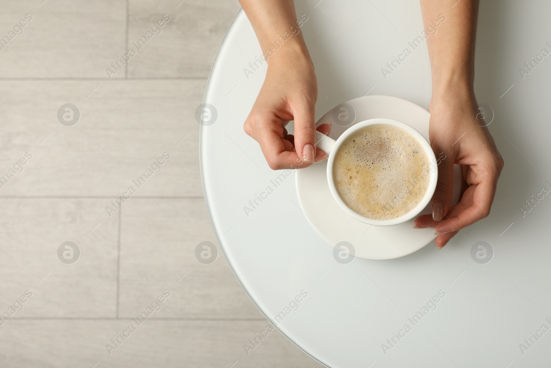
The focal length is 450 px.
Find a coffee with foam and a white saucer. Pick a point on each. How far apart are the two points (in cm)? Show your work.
Coffee with foam: pixel (381, 172), depth ≈ 41.9 cm
White saucer: pixel (337, 216), depth ≈ 44.5 cm
Gap in the image plane ≈ 5.6 cm
Depth gap = 44.5 − 41.9 = 2.6 cm
Straight-line distance = √(gap in the image plane² + depth gap²) = √(5.6² + 2.6²) = 6.2 cm
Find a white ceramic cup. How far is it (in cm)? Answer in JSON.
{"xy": [337, 144], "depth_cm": 40.9}
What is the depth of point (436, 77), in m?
0.461
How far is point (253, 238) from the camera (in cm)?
46.2
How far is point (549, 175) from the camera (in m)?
0.460
